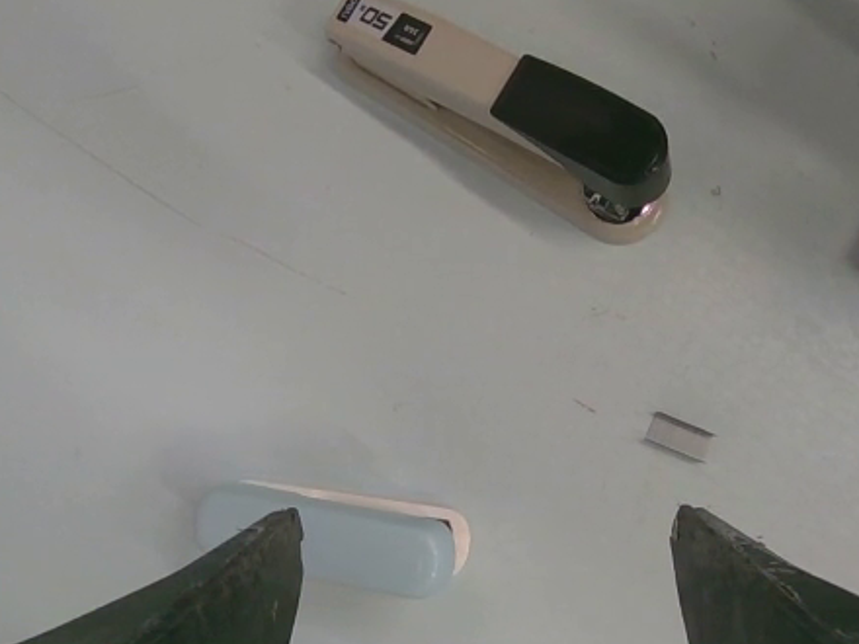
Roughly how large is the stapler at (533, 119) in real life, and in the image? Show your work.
Physical size ≈ 14.7 cm
Edge pixels: (341, 0), (663, 200)
Size in pixels = √((663 − 341)² + (200 − 0)²) = 379 px
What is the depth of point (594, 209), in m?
0.311
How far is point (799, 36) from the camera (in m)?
0.311
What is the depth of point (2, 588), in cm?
34.0
